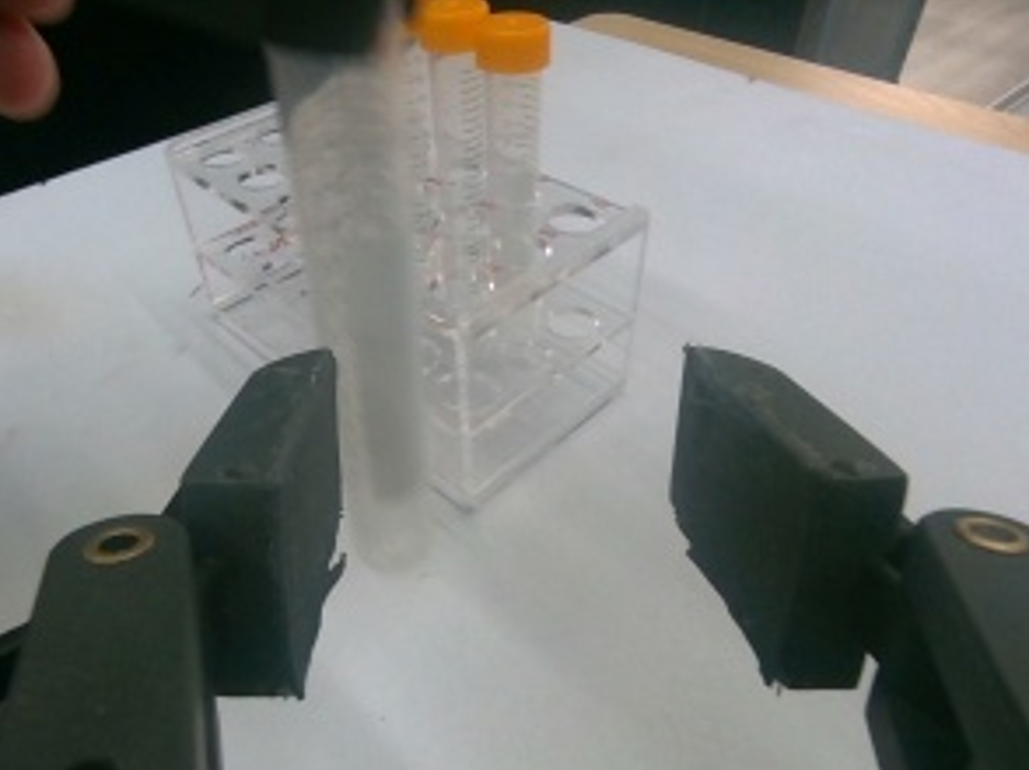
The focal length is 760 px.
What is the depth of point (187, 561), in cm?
6.7
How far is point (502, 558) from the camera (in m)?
0.23
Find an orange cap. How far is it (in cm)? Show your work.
Position in the image: (512, 40)
Opposite edges: (477, 42), (547, 42)
Apparent size = 547 − 477 = 70 px
True size ≈ 1.9 cm
Distance from the camera = focal length × true size ÷ apparent size = 760 × 1.9 ÷ 70 = 20.6 cm
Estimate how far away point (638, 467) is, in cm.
25.2
